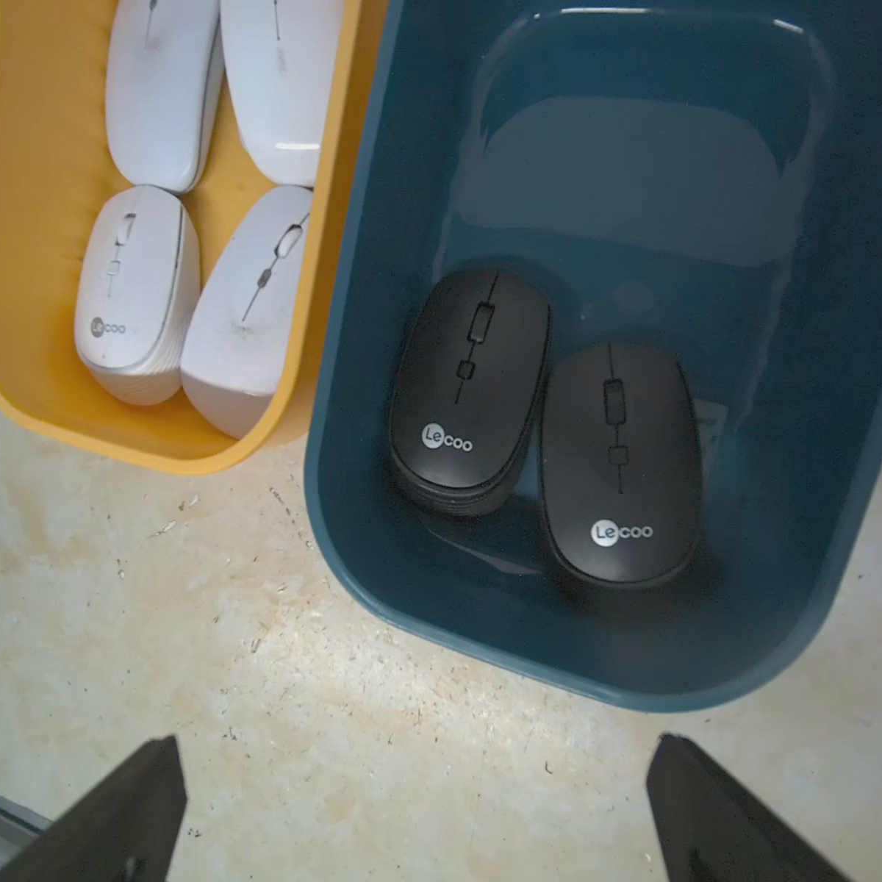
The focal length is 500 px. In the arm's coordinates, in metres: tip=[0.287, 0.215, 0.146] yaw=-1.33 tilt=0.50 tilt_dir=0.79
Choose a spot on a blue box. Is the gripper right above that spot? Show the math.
Blue box: pixel (832, 497)
Where the gripper would land: (496, 590)
Error right in the picture ≈ 0.105 m
Error up in the picture ≈ 0.040 m
Picture right, in the arm's axes = (cos(yaw), sin(yaw)) = (cos(-1.33), sin(-1.33)) = (0.238, -0.971)
Picture up, in the arm's axes = (-sin(yaw), cos(yaw)) = (0.971, 0.238)
Move = error right × picture right + error up × picture up = 0.105 × (0.238, -0.971) + 0.040 × (0.971, 0.238) = (0.064, -0.092) m
Goal = tip + move = (0.287, 0.215) + (0.064, -0.092) = (0.351, 0.123) m
Length of the move = √(0.064² + (-0.092)²) = 0.112 m
Lined up (within 0.02 m)? 0.112 ≥ 0.02, so no
